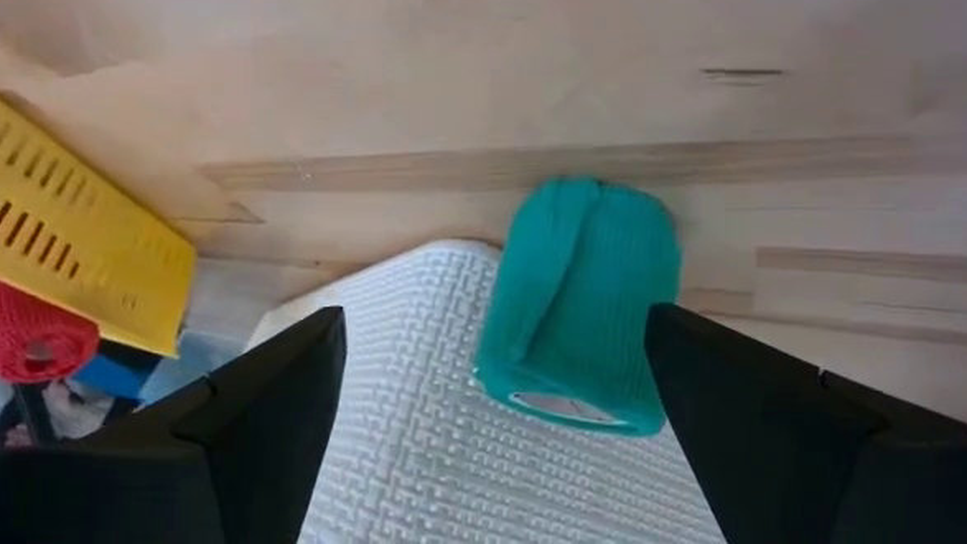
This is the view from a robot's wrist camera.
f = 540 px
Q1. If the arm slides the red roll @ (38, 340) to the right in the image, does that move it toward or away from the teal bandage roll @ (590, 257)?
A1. Toward.

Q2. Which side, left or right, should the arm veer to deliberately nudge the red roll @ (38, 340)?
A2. Left.

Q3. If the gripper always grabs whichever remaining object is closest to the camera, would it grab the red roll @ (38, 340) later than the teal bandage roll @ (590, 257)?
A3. Yes.

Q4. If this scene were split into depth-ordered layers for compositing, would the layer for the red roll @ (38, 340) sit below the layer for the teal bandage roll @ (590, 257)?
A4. Yes.

